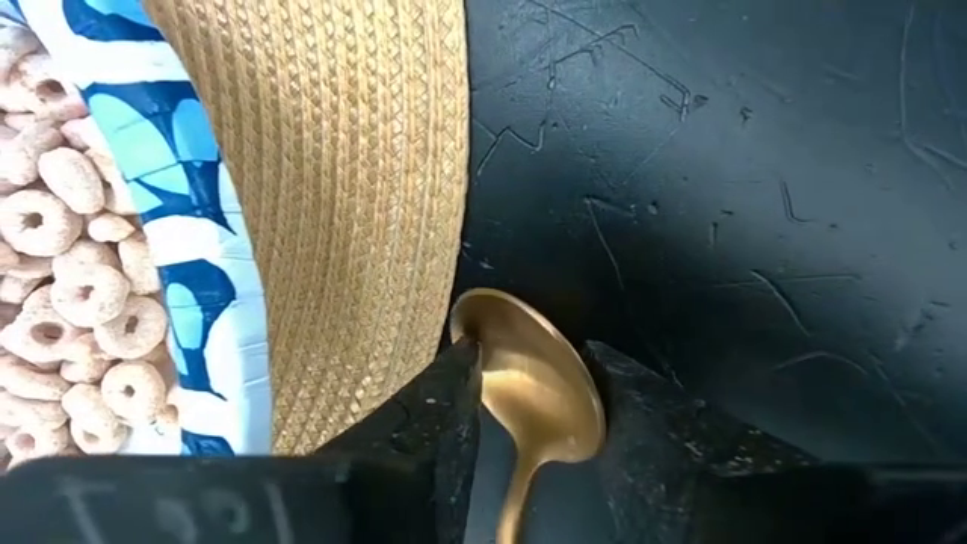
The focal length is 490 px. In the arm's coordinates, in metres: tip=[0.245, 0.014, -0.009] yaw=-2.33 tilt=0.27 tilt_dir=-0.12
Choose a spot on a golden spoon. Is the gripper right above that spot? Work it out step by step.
Golden spoon: pixel (541, 399)
Going straight down, the gripper lands at: (539, 356)
Offset right in the image ~ 0.001 m
Offset up in the image ~ -0.008 m
Image right, in the arm's axes = (cos(yaw), sin(yaw)) = (cos(-2.33), sin(-2.33)) = (-0.688, -0.725)
Image up, in the arm's axes = (-sin(yaw), cos(yaw)) = (0.725, -0.688)
Move = offset right * image right + offset up * image up = 0.001 * (-0.688, -0.725) + (-0.008) * (0.725, -0.688) = (-0.006, 0.005) m
Goal = tip + move = (0.245, 0.014) + (-0.006, 0.005) = (0.239, 0.019) m
Length of the move = sqrt((-0.006)**2 + 0.005**2) = 0.008 m
Lined up (within 0.02 m)? 0.008 < 0.02, so yes
